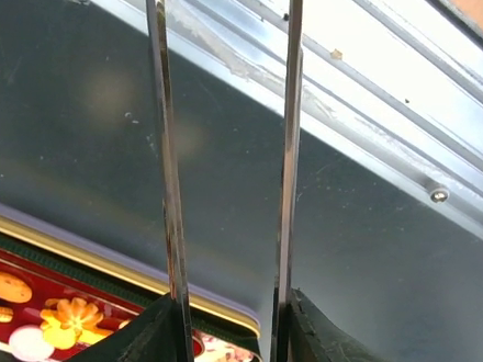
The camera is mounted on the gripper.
Robot, how far forward along the tool axis is the orange cookie at (9,287) from your fingertips? No need to be exact.
132 millimeters in the pointing direction.

The orange cookie at (9,287) sits on which side of the fingers, left or right?
Left, I think.

